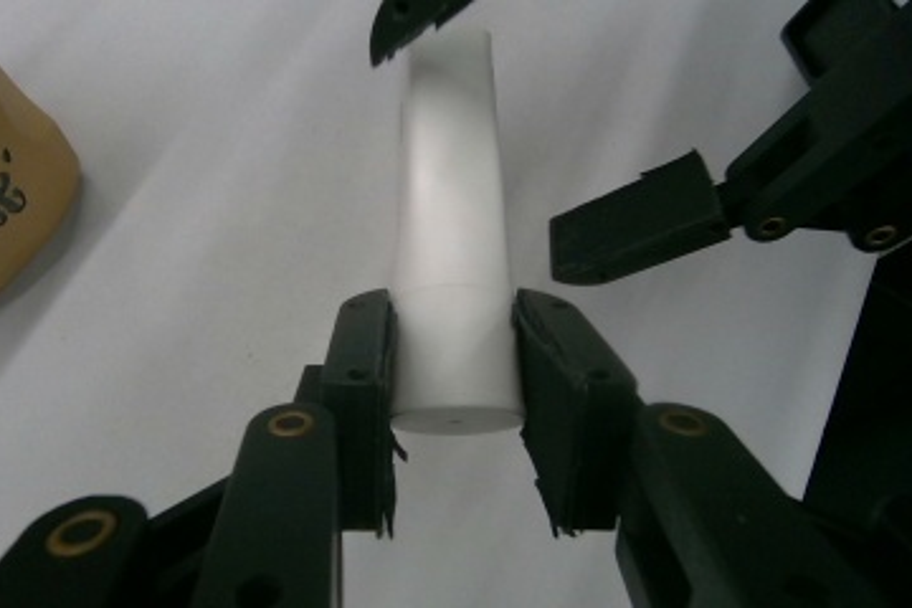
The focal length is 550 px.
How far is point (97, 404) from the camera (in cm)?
17.2
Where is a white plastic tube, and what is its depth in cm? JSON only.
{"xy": [457, 399], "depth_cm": 7.7}
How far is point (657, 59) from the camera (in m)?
0.218
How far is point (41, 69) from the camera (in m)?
0.199
